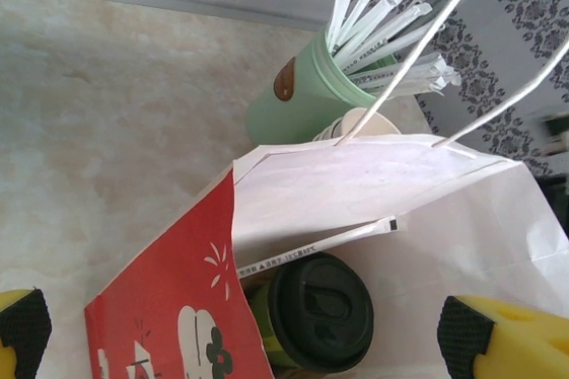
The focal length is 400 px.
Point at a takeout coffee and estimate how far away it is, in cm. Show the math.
Location: (324, 311)
Endpoints: (296, 261), (336, 372)
Apparent size = √((336 - 296)² + (372 - 261)²) = 118 px
Actual size ≈ 8.1 cm
Depth = focal length × actual size / apparent size = 400 × 8.1 / 118 = 27.5 cm
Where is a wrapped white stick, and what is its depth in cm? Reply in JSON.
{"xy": [318, 245], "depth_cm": 30.6}
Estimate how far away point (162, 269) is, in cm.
18.5
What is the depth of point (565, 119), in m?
0.327
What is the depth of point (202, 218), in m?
0.149
